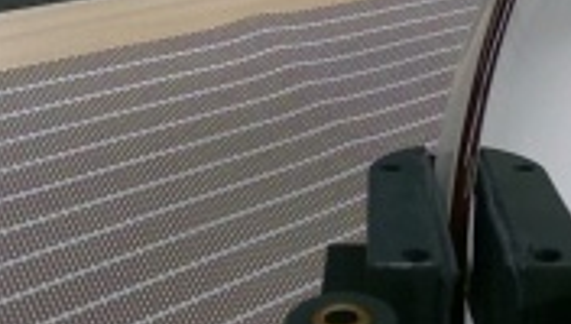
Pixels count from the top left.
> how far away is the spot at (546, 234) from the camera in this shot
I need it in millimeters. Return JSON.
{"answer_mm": 79}
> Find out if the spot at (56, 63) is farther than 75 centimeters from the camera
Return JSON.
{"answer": false}
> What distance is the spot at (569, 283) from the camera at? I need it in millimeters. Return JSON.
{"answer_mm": 72}
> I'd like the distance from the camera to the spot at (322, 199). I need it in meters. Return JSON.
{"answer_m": 0.283}
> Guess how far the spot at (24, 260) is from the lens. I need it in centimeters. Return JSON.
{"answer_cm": 24.5}
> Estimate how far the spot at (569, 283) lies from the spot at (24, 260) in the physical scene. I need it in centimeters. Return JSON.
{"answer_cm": 20.8}
